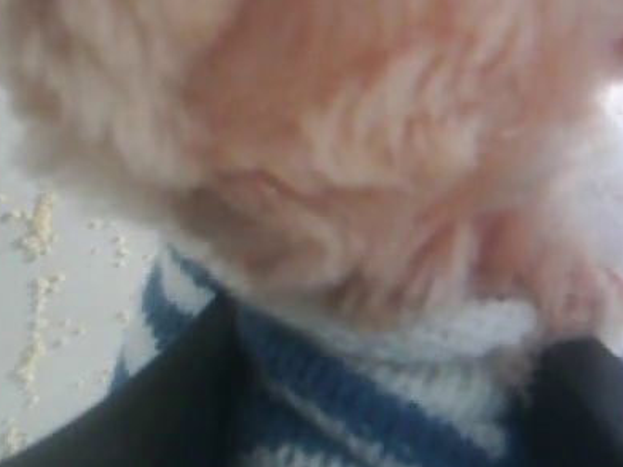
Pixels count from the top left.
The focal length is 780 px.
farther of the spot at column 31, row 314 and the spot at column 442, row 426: The spot at column 31, row 314
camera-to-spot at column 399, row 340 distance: 86 mm
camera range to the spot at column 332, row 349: 89 mm
